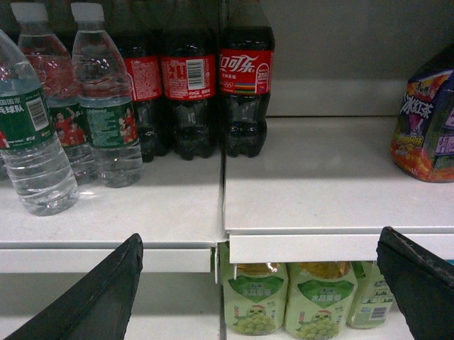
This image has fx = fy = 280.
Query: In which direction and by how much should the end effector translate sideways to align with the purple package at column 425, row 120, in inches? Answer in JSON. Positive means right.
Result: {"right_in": 9.3}
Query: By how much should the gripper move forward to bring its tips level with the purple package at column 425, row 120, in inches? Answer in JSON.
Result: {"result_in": 10.9}
